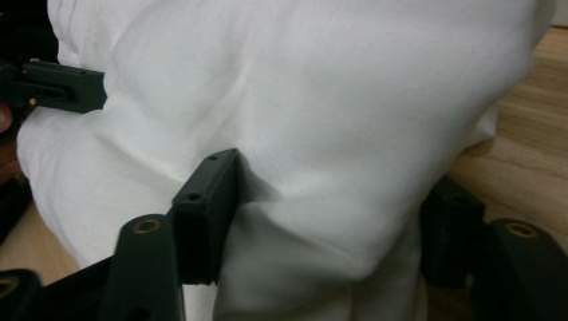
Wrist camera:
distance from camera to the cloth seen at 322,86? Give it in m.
0.070 m
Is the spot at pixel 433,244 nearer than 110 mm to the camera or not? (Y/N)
Y
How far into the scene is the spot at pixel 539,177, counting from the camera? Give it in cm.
8.9 cm
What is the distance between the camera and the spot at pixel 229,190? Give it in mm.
83 mm
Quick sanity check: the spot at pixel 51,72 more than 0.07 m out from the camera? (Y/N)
Y
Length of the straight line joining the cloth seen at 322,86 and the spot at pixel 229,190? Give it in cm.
3.8 cm
